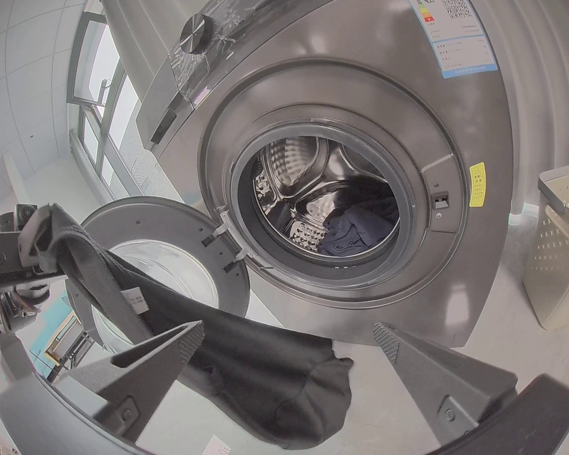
**Estimate the distance from the camera to the spot at (293, 293).**
45.8 centimetres

**The spot at (446, 256): more than 38 centimetres from the lens or not? Write 1 for yes and 0 for no.**
0

**I need to know which is nearer the camera, the spot at (162, 79) or the spot at (256, 68).**
the spot at (256, 68)

**Need the farther of the spot at (323, 270) and the spot at (321, 333) from the camera.**
the spot at (321, 333)

**In this picture, how far from the camera is the spot at (332, 91)?**
17.3 centimetres

